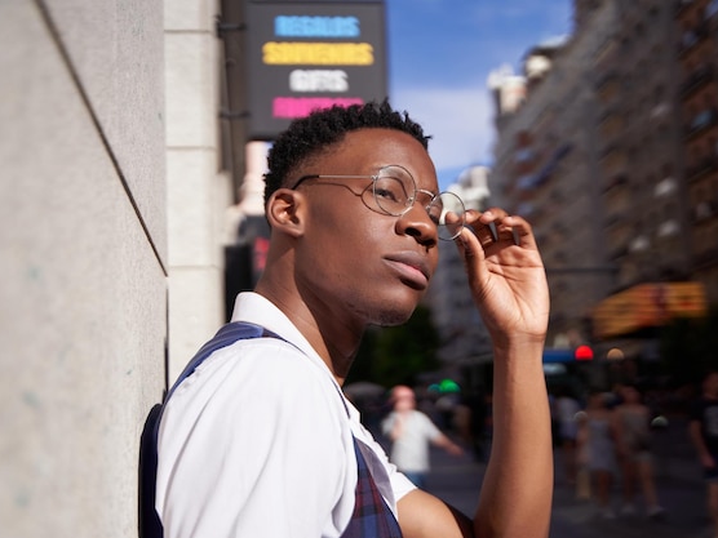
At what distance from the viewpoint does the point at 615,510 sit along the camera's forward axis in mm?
15393

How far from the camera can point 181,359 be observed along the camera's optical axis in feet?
15.3

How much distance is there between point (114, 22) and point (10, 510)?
0.73 m

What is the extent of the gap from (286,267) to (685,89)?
2059 inches

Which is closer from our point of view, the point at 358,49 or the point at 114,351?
the point at 114,351

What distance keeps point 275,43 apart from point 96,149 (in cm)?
667

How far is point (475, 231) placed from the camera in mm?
2410

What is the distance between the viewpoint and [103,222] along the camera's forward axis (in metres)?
1.13

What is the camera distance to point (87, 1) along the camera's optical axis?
102cm

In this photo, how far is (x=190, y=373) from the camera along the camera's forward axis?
1.46 meters

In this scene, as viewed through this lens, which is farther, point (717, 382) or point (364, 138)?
point (717, 382)

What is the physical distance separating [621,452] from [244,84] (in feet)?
29.4

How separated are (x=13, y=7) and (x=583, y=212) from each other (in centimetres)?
6861

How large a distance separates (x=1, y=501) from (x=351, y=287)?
3.66ft

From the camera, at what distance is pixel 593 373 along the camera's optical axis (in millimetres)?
32805

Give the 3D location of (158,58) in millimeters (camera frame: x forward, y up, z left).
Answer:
(2217, 477, 455)

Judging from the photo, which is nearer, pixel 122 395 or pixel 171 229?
pixel 122 395

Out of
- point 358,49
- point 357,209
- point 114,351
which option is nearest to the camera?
point 114,351

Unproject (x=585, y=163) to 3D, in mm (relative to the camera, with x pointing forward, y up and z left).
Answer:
(66738, 7261, -15540)

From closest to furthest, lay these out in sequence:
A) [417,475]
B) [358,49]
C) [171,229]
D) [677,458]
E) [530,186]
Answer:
1. [171,229]
2. [358,49]
3. [417,475]
4. [677,458]
5. [530,186]

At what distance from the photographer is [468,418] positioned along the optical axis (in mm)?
26962

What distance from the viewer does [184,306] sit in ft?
16.5

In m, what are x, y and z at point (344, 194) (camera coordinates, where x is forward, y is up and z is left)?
(1.84, 0.14, 0.03)
